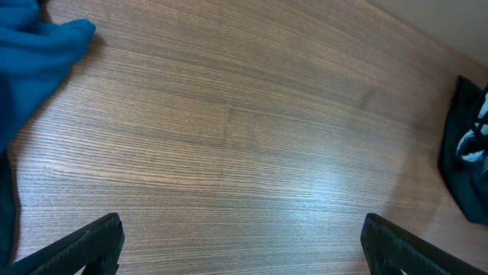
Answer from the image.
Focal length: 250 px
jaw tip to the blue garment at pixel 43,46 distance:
22.1 centimeters.
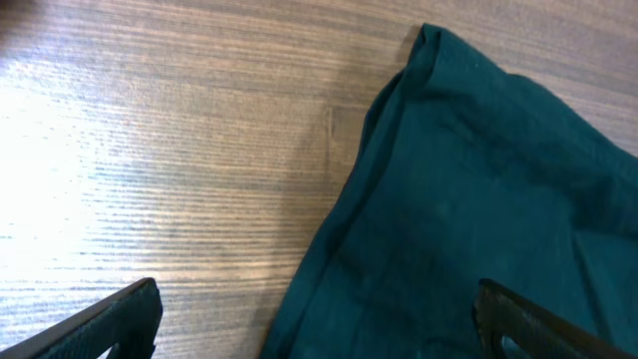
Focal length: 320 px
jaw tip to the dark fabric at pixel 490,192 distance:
16.7 centimeters.
